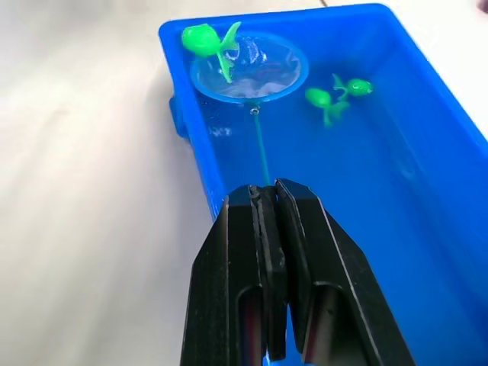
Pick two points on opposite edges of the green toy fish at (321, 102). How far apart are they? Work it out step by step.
True span ≈ 3.5 cm
Edge pixels: (306, 91), (339, 116)
Span in pixels = √((339 - 306)² + (116 - 91)²) = 41 px
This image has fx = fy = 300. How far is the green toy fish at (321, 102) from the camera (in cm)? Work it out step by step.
Depth = focal length · true span / span in pixels = 300 · 3.5 / 41 = 25.6 cm
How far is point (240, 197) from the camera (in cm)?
7.7
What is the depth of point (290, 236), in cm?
6.6
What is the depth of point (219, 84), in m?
0.200
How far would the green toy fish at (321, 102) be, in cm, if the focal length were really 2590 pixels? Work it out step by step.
Depth = focal length · true span / span in pixels = 2590 · 3.5 / 41 = 221.1 cm
